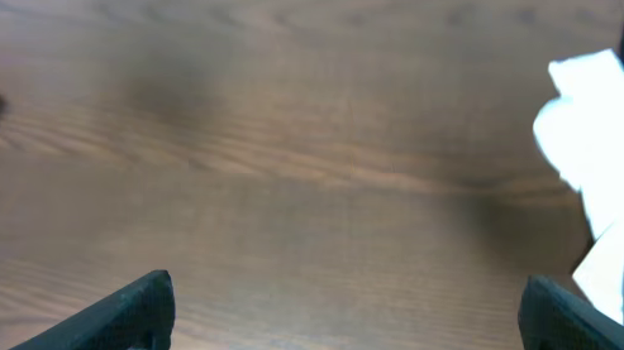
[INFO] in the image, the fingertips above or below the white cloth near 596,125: below
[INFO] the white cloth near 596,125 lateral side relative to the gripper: right
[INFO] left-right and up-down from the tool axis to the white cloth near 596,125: right: 10.5in / down: 3.2in
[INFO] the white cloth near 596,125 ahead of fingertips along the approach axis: 13.4in
